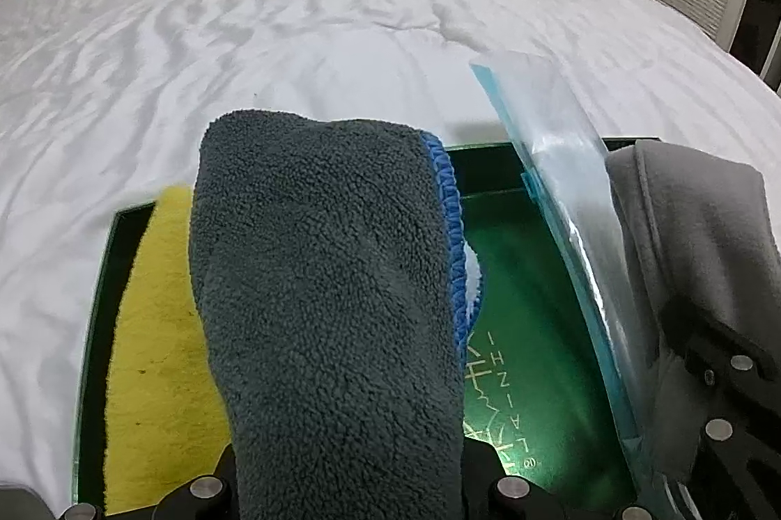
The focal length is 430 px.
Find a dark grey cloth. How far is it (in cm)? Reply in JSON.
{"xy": [320, 251], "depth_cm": 8.2}
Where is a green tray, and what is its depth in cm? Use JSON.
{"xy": [536, 402], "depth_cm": 15.2}
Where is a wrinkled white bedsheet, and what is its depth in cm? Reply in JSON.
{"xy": [57, 106], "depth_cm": 29.7}
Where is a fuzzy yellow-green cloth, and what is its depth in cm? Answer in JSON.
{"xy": [165, 414], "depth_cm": 11.1}
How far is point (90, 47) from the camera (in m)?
0.382
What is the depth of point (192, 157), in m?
0.227
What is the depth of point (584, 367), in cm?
15.6
